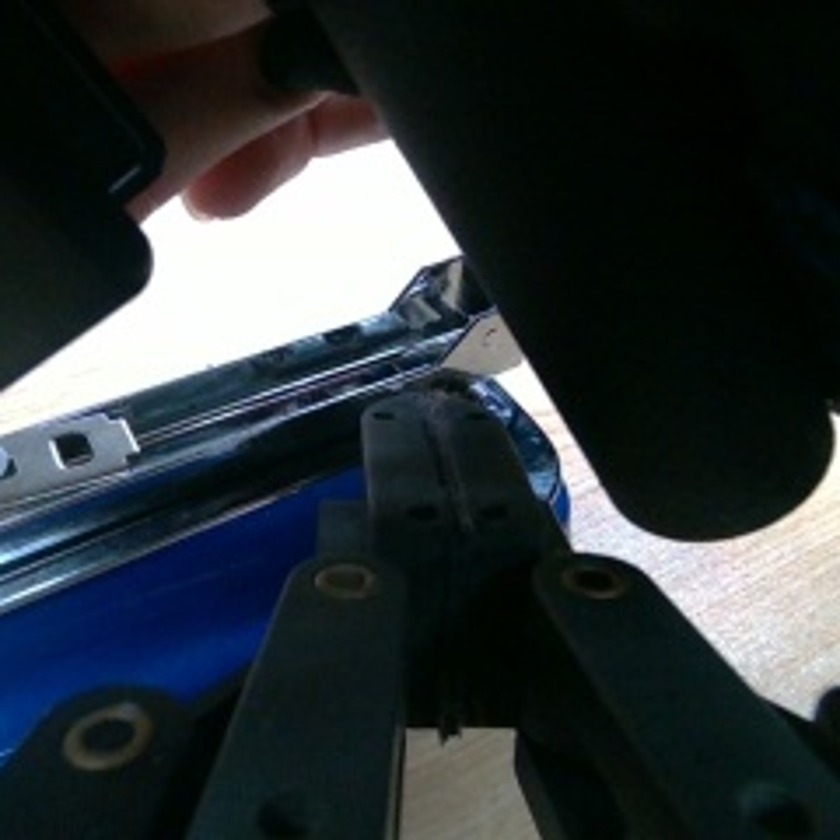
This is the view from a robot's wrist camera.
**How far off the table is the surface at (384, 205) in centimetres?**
0.0 cm.

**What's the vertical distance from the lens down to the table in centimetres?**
10.4 cm.

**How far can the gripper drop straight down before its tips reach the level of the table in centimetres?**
2.2 cm.

